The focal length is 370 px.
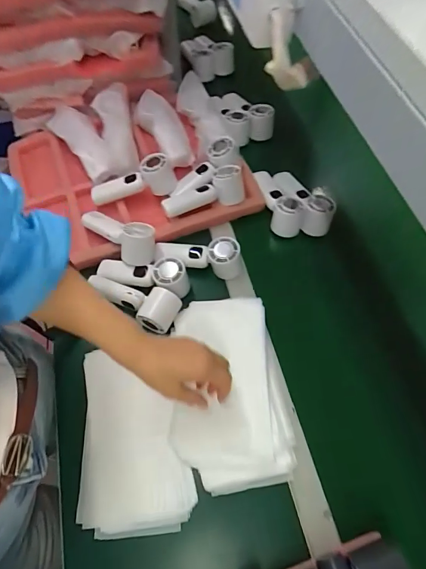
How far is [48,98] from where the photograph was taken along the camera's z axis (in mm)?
744

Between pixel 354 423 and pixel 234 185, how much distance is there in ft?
1.473

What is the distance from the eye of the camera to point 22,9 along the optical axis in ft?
2.038

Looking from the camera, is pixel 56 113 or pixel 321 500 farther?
pixel 56 113

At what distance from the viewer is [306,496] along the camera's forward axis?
18.80 inches

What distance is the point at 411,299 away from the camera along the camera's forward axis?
3.885 feet

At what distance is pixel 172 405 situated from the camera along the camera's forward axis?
21.71 inches

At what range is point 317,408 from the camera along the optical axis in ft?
1.887

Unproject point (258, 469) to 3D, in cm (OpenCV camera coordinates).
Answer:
(6.0, 24.2, 48.4)

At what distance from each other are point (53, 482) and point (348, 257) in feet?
2.129

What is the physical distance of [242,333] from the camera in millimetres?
582

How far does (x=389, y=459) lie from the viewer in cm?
54.9

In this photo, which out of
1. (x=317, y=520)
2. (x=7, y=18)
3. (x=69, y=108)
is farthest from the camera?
(x=69, y=108)

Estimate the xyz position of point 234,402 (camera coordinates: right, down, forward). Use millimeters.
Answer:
(32, 173, 542)

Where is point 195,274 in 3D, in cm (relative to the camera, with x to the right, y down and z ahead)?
(-3.0, -1.7, 64.1)

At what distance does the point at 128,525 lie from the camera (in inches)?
18.24

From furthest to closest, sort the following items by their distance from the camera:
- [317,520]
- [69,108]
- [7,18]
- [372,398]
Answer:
[69,108] > [7,18] > [372,398] > [317,520]

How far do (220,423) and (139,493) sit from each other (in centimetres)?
13.8

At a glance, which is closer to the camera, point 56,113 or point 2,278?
point 2,278

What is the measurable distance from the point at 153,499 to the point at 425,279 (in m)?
1.041

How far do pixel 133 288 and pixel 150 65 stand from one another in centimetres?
47.0

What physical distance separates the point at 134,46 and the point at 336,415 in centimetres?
75.6

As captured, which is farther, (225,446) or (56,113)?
(56,113)
